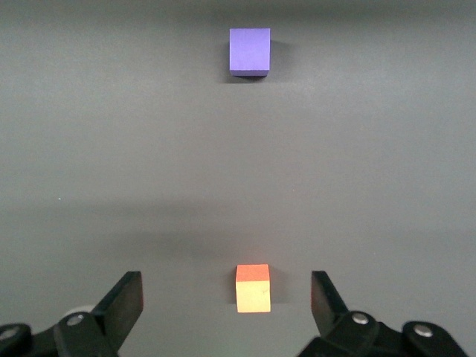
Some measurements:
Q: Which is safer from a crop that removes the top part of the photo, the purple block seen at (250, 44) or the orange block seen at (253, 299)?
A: The orange block
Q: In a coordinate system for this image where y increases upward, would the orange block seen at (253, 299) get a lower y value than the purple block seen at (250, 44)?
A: Yes
